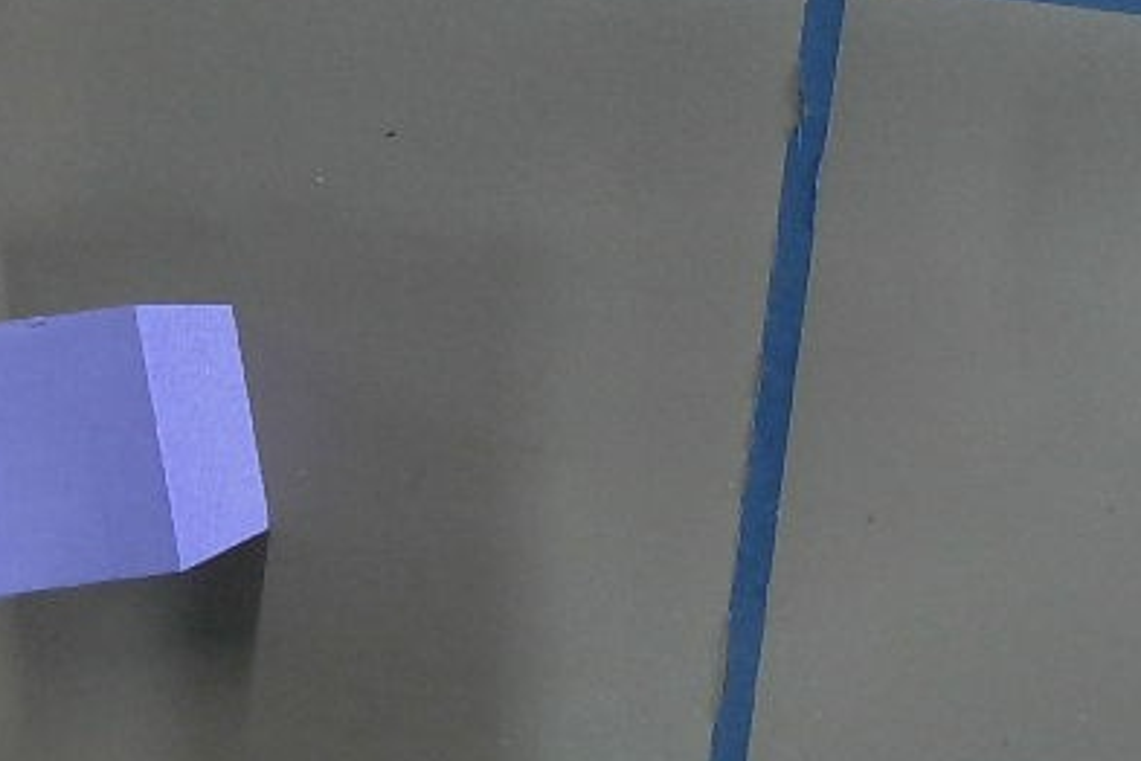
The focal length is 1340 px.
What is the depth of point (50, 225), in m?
0.35
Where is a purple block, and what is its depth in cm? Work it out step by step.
Location: (74, 448)
Edge pixels: (54, 318), (93, 579)
Apparent size = sqrt((93 - 54)**2 + (579 - 318)**2) = 264 px
Physical size ~ 5.8 cm
Depth = focal length * physical size / apparent size = 1340 * 5.8 / 264 = 29.4 cm
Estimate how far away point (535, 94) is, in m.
0.35
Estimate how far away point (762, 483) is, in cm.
35.9
